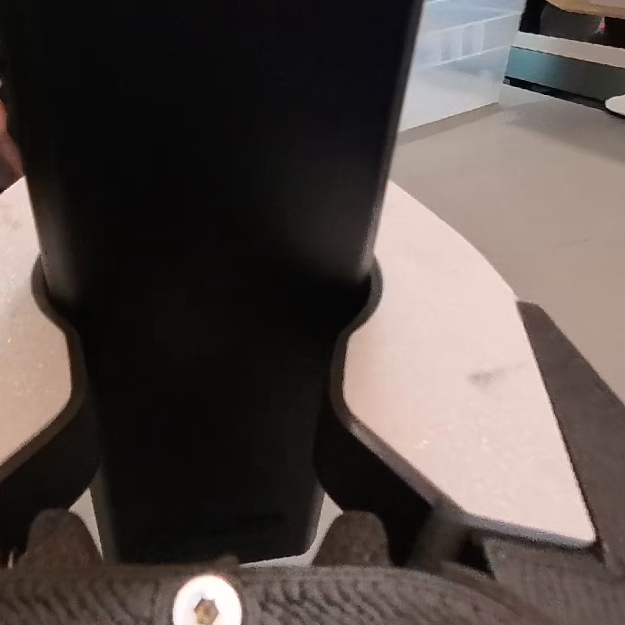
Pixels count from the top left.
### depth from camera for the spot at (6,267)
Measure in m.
0.088 m.

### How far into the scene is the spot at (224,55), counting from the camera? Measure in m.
0.061 m.

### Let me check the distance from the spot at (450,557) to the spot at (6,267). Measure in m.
0.073 m.

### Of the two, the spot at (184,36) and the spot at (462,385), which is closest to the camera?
The spot at (184,36).

